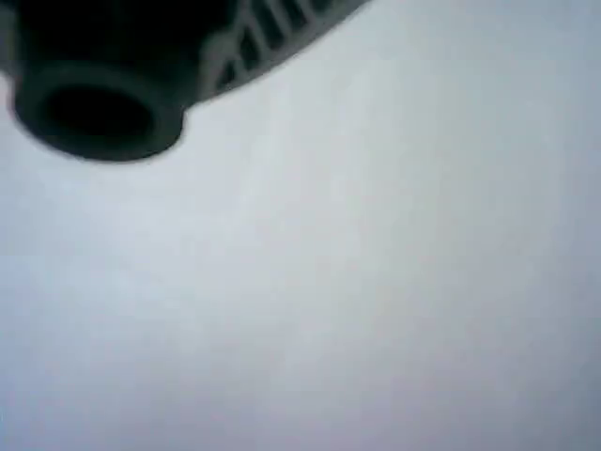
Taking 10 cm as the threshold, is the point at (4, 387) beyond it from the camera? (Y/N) Y
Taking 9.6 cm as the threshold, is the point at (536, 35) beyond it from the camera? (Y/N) Y
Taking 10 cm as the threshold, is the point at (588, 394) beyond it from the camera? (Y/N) Y
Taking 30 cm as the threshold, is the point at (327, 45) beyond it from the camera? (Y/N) N
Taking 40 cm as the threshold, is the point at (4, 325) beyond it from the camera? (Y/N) N
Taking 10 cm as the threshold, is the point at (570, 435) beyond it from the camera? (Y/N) Y
